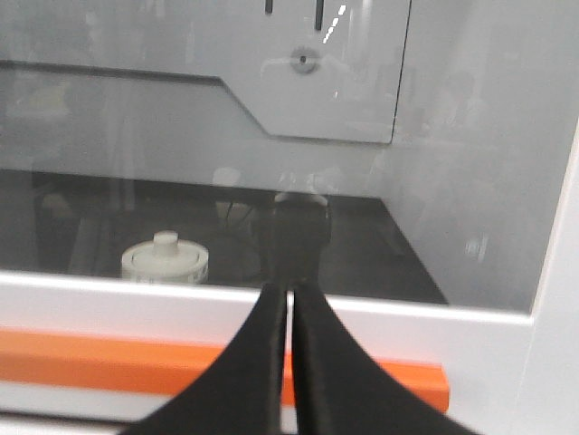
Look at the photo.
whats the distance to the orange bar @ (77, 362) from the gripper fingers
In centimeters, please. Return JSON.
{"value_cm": 21.5}
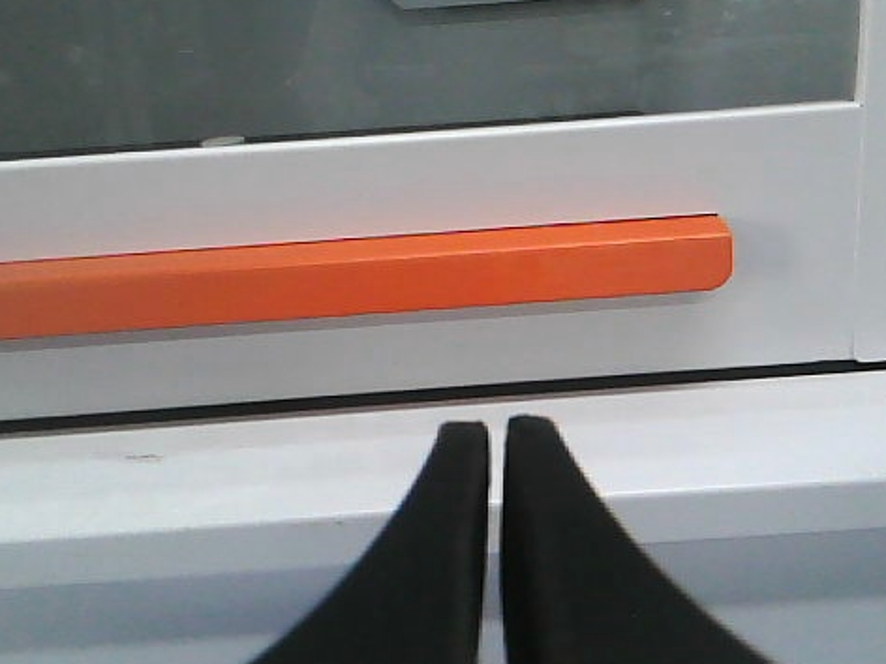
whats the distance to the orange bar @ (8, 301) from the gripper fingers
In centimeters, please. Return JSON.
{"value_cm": 27.4}
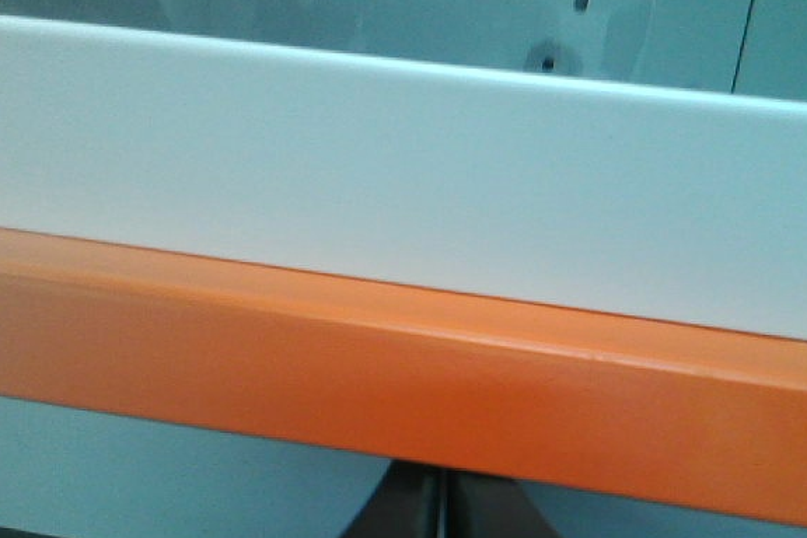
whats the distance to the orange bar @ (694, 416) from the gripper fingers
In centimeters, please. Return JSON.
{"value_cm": 4.3}
